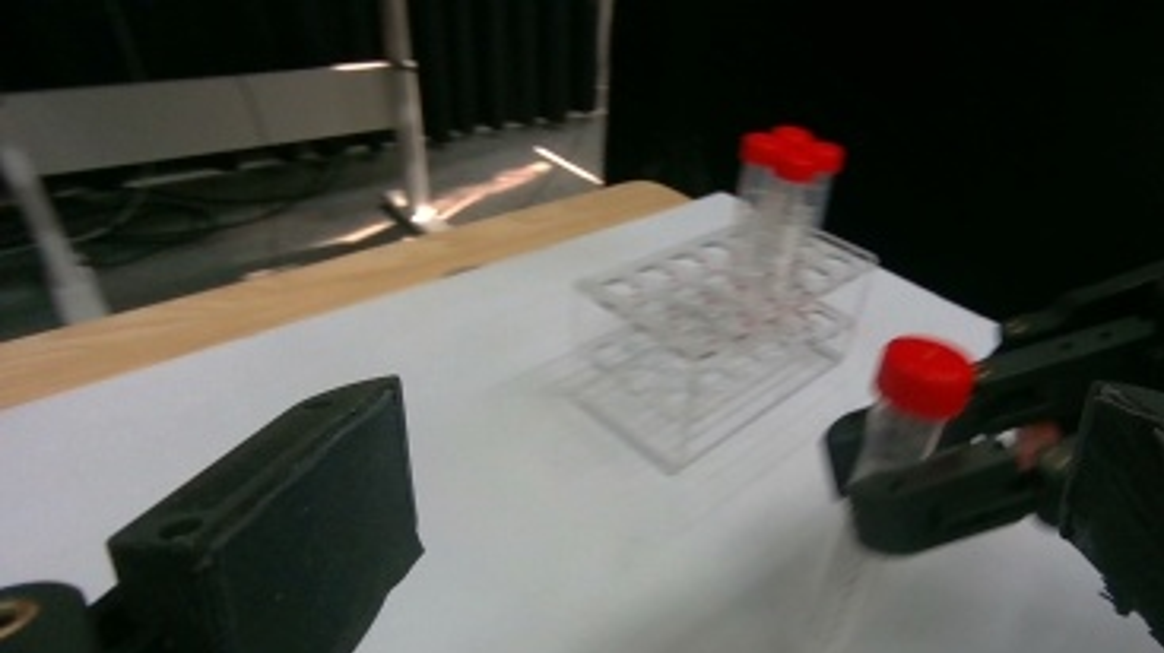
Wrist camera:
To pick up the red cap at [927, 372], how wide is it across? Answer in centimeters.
1.9 cm
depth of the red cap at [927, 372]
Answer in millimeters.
150 mm
